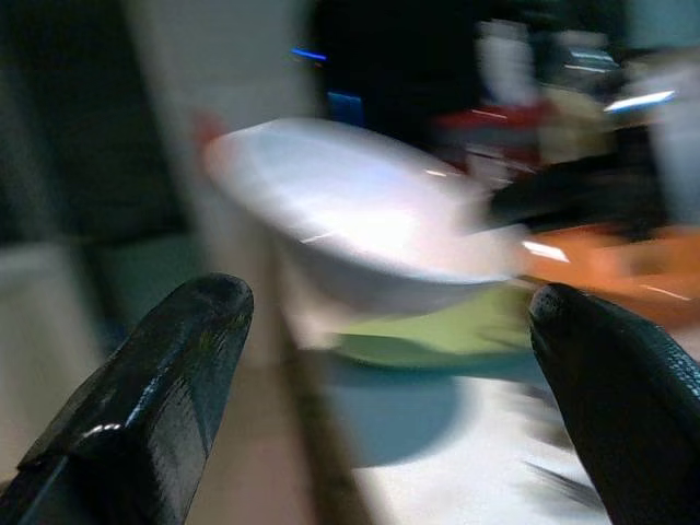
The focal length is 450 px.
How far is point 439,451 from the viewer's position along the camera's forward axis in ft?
0.892

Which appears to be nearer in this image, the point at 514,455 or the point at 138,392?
the point at 138,392

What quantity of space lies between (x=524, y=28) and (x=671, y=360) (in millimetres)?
973

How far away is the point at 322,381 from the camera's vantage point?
382mm

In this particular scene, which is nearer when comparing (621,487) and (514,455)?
(621,487)

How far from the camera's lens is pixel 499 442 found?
0.268 m

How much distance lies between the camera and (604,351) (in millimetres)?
76

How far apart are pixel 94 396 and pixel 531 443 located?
26.1 centimetres

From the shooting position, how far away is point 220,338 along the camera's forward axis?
7.8 centimetres

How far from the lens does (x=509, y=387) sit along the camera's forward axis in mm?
318

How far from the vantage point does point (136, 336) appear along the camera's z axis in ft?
0.224

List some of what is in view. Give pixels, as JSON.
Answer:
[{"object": "bowl", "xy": [361, 219]}]

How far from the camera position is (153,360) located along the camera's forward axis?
63 millimetres

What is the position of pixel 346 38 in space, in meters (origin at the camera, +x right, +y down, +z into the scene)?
(-0.015, -0.430, 0.859)

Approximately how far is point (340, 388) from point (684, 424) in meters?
0.317

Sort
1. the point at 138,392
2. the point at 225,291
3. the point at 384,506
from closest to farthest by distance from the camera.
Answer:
the point at 138,392 < the point at 225,291 < the point at 384,506

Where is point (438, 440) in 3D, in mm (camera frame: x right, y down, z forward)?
(54, 114, 281)
